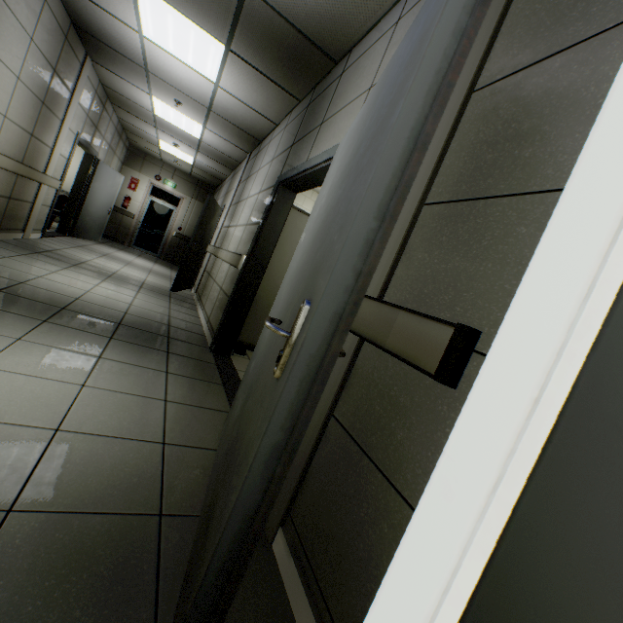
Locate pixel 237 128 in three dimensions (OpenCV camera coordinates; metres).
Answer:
(-1.34, -3.31, 5.61)

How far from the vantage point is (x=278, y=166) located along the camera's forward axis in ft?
12.8

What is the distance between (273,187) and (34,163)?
13.5 ft

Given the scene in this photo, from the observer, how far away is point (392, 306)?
119 cm

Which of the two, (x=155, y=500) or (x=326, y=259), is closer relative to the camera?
(x=326, y=259)

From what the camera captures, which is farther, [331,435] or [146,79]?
[146,79]

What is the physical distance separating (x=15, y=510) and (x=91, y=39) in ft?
20.8

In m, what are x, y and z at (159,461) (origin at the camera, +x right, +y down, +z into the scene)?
(-0.78, 0.77, 1.60)

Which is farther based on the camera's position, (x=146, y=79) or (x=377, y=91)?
(x=146, y=79)

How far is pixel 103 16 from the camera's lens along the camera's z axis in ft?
12.9

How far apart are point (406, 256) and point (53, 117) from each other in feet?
21.1

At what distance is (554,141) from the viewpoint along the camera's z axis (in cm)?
90

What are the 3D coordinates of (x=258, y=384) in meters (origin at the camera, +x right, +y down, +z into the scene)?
(-0.20, 0.28, 1.20)

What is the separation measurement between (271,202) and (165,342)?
1918 mm

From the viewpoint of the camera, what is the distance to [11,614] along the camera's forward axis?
0.84 metres

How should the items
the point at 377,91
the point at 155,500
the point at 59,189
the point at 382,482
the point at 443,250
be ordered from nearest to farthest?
1. the point at 382,482
2. the point at 443,250
3. the point at 377,91
4. the point at 155,500
5. the point at 59,189

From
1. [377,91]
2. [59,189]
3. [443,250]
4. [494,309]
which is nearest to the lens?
[494,309]

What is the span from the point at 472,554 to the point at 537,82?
1.40 m

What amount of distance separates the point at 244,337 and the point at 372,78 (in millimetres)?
2863

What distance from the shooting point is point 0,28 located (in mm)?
3223

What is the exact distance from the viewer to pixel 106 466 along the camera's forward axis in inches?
56.5

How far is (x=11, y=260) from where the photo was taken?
12.8ft

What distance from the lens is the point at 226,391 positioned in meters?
2.71
